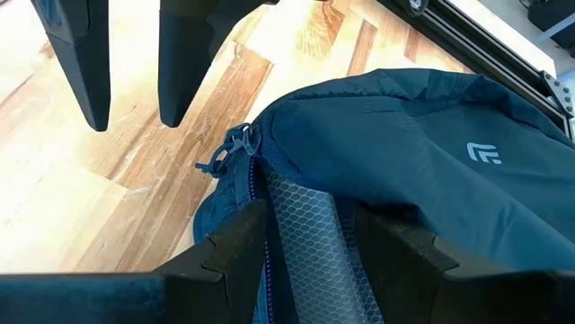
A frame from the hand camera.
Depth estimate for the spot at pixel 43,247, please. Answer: roughly 0.161 m
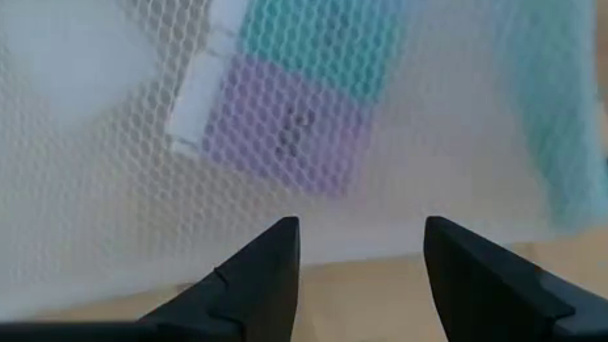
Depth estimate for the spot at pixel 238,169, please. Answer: roughly 0.156 m
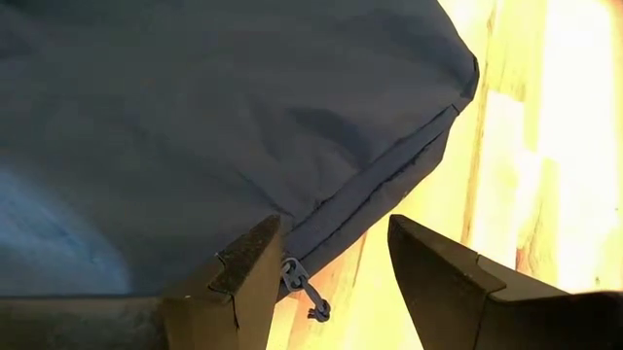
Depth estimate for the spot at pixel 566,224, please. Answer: roughly 0.299 m
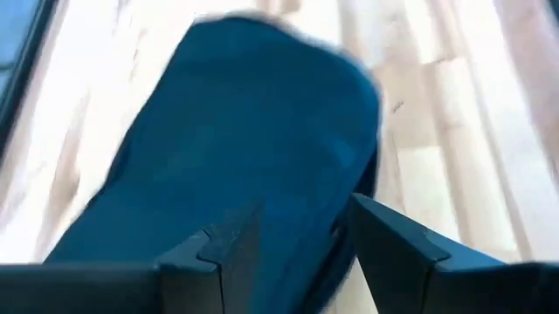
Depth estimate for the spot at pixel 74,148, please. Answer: roughly 0.394 m
